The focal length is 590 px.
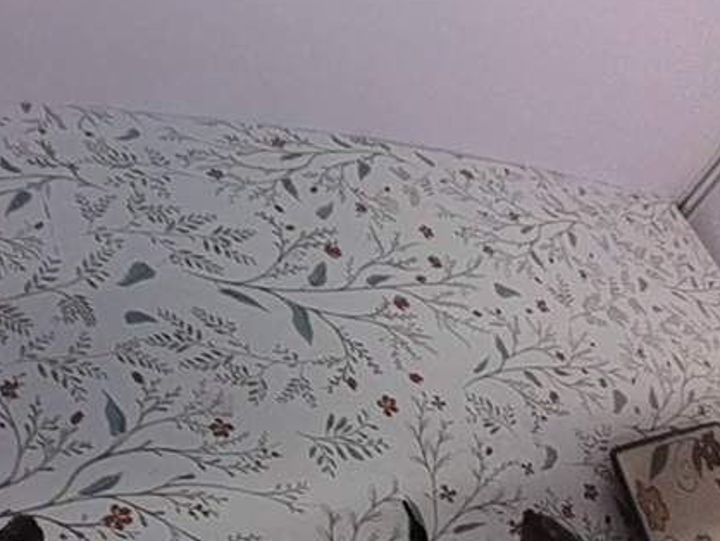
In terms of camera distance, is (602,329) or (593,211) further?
(593,211)

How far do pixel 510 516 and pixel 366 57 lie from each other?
44.1 cm

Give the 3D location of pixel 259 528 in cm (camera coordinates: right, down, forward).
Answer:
(-5.7, 15.6, 32.8)

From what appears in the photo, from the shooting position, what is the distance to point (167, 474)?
325mm

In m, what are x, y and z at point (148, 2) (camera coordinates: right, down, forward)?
(-0.178, -0.234, 0.451)

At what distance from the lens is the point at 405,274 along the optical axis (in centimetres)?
52.7

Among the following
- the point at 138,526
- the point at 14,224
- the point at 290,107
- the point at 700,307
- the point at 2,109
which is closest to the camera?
the point at 138,526

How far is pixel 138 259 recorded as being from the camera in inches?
16.52

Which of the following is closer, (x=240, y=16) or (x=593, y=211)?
(x=240, y=16)

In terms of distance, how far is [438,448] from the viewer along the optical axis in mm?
419

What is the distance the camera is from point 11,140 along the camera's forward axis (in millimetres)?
439

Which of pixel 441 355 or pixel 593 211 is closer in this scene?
pixel 441 355

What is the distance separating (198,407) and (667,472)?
42.7 cm

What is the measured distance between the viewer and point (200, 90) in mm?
540

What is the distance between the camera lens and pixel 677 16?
634 mm

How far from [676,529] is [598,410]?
0.137m

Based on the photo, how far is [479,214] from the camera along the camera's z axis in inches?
25.24

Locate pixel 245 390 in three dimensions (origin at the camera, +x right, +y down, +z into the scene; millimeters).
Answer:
(-76, 81, 386)

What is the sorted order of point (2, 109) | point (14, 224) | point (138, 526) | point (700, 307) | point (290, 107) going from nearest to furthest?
point (138, 526) < point (14, 224) < point (2, 109) < point (290, 107) < point (700, 307)

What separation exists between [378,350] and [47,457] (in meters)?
0.257

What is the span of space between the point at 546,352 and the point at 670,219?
1.662 feet

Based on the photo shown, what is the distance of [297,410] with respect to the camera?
39.3cm

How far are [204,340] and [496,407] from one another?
24.1cm
